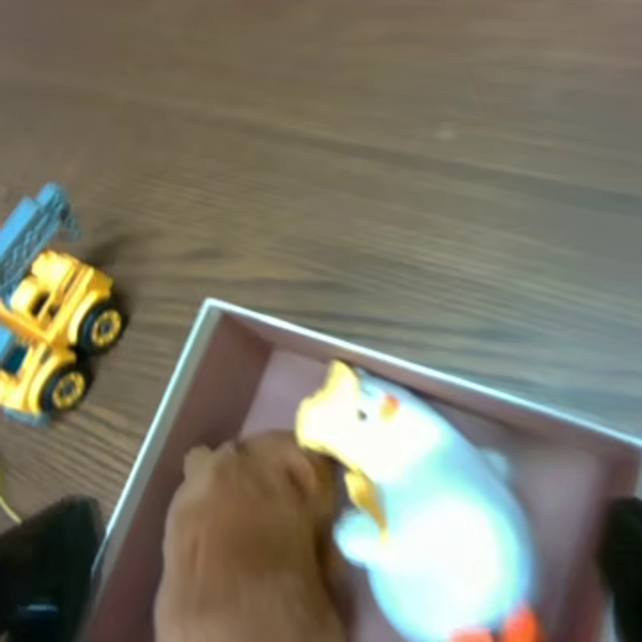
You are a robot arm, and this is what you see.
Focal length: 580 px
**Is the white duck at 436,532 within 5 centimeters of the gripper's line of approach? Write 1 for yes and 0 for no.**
0

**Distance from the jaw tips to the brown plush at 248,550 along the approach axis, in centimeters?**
10.3 centimeters.

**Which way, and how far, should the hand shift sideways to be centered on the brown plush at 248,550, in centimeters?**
3.8 centimeters to the left.

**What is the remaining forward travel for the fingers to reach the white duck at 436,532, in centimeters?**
10.3 centimeters.

